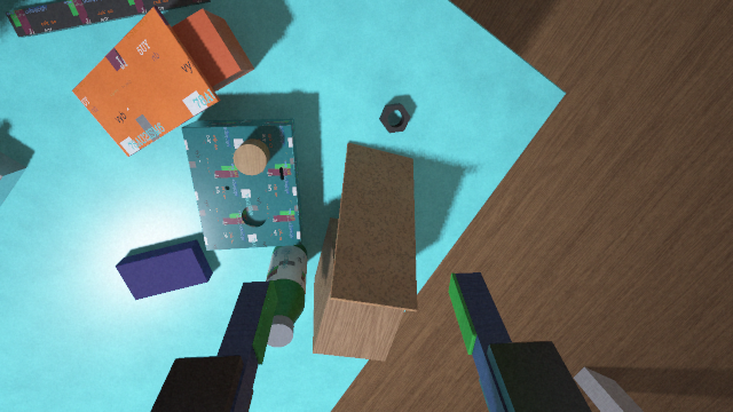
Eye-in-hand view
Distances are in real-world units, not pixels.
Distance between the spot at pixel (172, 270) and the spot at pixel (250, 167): 204 millimeters
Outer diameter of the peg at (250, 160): 33 millimeters
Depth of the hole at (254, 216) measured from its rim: 8 millimeters
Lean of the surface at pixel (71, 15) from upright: 90 degrees
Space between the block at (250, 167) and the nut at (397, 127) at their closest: 105 millimeters
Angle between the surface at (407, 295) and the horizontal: 54 degrees
